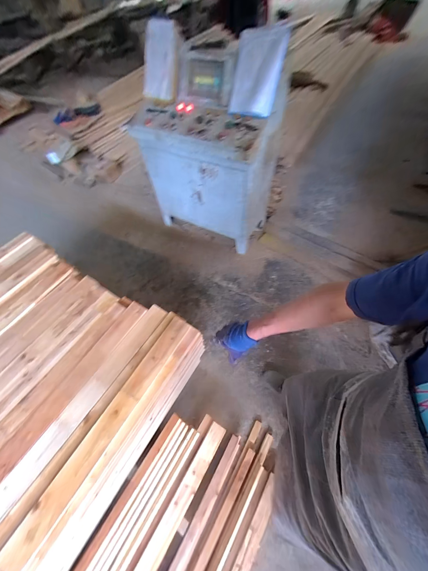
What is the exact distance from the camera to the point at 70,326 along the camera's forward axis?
0.90m

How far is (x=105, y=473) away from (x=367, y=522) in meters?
0.69

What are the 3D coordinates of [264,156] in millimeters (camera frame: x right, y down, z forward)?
(279, -716, 1166)

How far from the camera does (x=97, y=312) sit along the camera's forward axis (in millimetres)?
905

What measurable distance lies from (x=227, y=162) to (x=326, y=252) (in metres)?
1.08

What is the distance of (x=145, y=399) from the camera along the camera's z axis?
0.71 m

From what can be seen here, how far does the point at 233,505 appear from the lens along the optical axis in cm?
91.2

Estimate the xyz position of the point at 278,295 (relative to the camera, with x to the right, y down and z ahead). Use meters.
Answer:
(0.459, 0.072, 1.490)

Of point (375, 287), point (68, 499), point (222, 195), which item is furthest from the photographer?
point (222, 195)

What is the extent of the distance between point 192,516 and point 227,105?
6.604ft

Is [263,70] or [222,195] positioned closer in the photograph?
[263,70]

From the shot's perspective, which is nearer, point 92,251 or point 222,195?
point 222,195

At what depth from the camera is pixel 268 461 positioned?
1008mm

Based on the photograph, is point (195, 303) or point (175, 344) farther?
point (195, 303)

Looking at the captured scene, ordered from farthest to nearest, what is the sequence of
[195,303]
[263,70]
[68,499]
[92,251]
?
1. [92,251]
2. [195,303]
3. [263,70]
4. [68,499]

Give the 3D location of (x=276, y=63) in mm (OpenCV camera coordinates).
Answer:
(297, -1053, 994)

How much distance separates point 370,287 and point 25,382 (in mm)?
1116

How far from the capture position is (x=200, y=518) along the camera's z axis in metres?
0.88

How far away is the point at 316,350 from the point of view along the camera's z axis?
1295 mm

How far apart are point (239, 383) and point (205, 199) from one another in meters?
1.21

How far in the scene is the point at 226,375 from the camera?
1230 millimetres

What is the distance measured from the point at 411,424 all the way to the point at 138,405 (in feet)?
2.33

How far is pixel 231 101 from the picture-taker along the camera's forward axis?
114.8 centimetres
